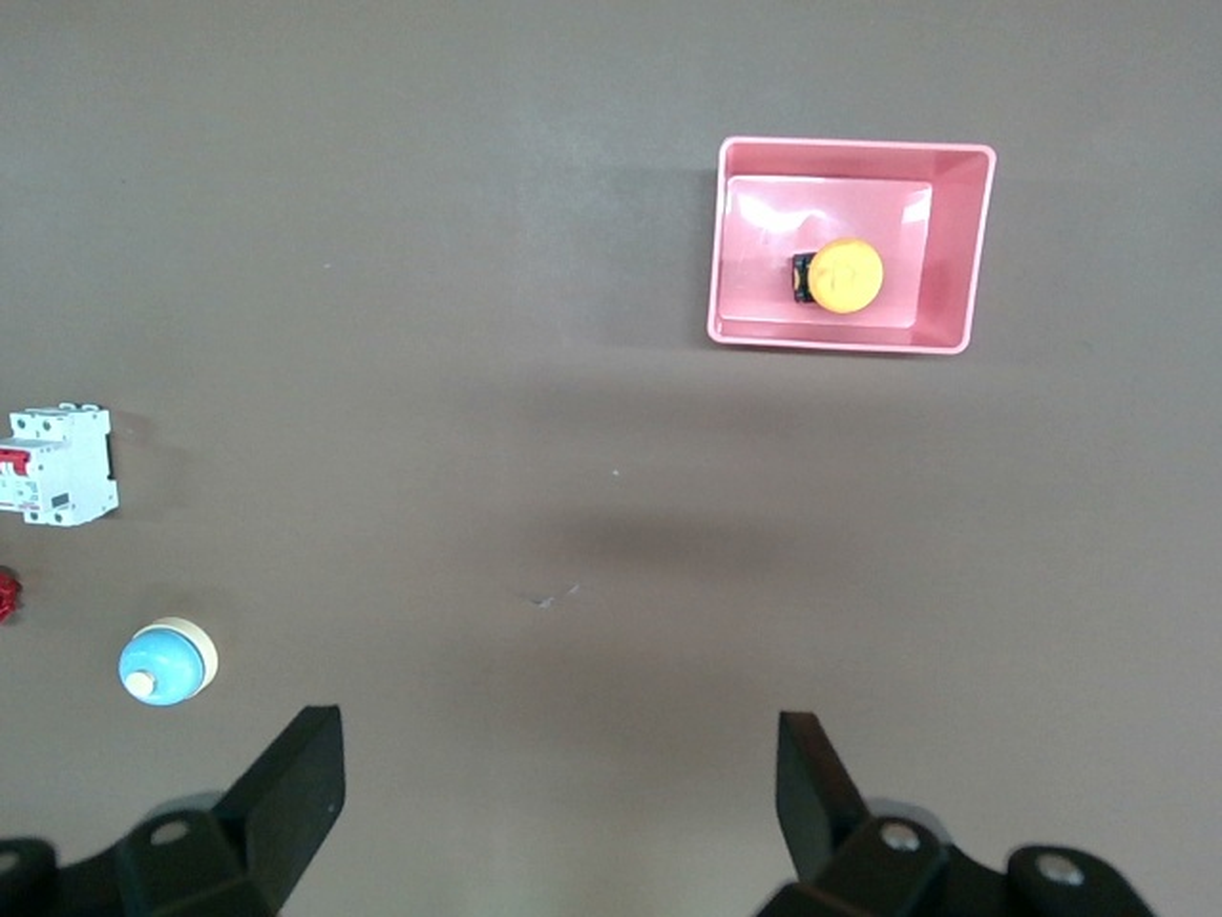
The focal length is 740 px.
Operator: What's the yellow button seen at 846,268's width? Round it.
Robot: ~4 cm.
